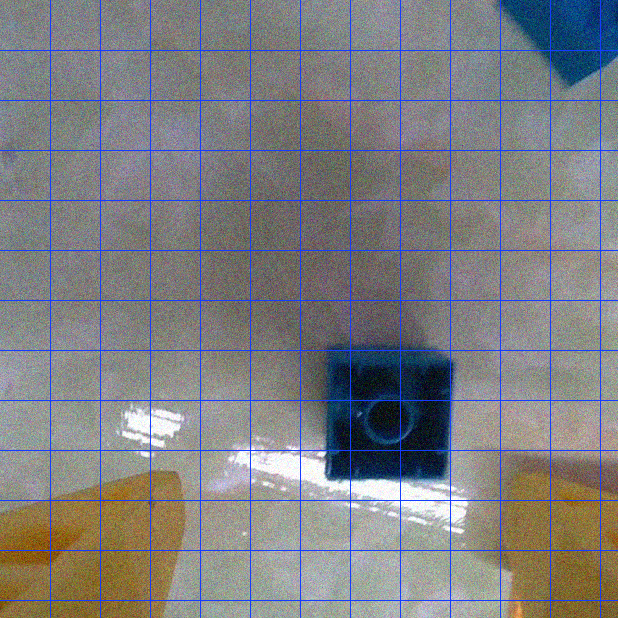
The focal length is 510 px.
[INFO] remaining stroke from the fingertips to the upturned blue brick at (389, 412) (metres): 0.04
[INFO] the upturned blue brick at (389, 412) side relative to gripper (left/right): right
